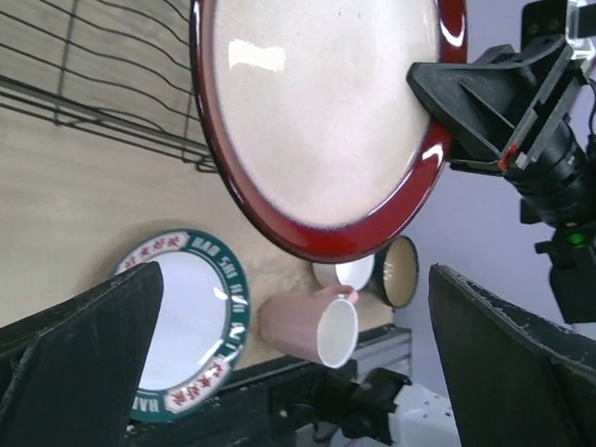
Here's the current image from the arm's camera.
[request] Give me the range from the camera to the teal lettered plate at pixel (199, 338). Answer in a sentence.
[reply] Measured from the camera, the teal lettered plate at pixel (199, 338) is 20.6 in away.
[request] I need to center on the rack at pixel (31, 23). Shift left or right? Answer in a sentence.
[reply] Horizontally, the rack at pixel (31, 23) is offset from the gripper to the left.
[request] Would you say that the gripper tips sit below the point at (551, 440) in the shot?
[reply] Nope.
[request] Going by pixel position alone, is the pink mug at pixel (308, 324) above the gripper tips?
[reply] Nope.
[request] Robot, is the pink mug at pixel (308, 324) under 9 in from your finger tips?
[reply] nope
